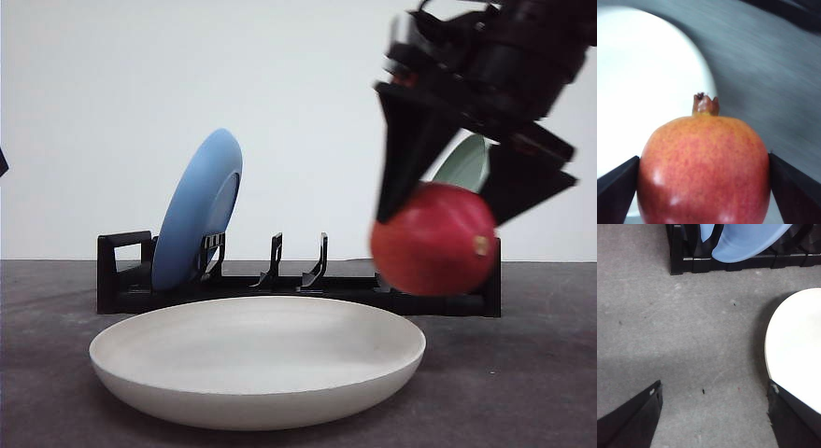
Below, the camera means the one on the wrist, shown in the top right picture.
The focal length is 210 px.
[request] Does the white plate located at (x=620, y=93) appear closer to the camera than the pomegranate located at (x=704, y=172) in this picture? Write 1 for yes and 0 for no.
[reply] 0
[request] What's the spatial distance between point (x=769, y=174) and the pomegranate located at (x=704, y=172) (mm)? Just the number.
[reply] 43
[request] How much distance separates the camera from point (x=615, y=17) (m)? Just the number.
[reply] 0.217
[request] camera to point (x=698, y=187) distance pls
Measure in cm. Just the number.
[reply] 8.3
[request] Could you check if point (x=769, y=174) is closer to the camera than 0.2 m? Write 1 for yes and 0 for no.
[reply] 1
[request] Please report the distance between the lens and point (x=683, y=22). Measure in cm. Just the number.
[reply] 22.7
